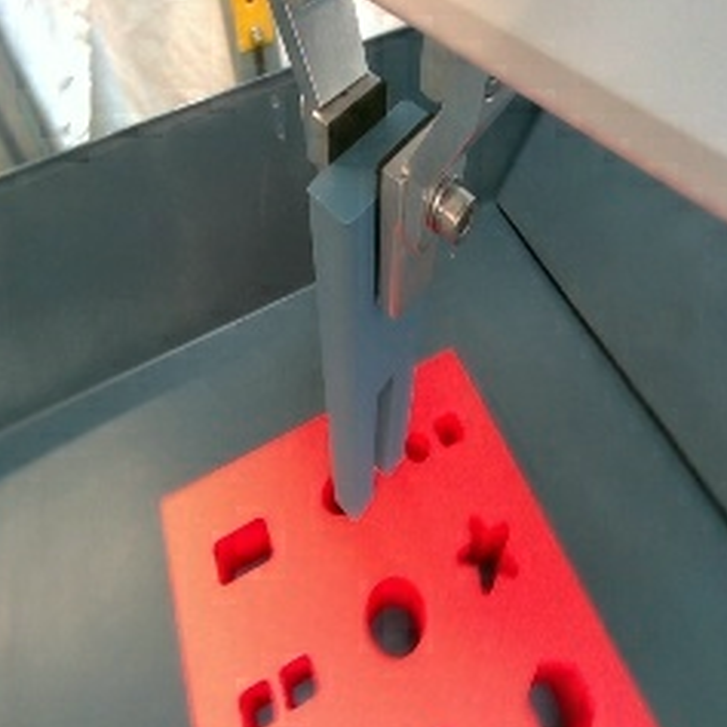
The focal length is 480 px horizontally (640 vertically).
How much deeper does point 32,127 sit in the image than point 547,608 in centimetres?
8.9 cm
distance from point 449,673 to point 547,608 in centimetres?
6.6 cm
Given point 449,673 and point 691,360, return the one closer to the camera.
point 449,673
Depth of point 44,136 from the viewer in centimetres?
39.1 cm
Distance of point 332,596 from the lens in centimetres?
29.3 cm
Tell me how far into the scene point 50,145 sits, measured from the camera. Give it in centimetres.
40.0 cm
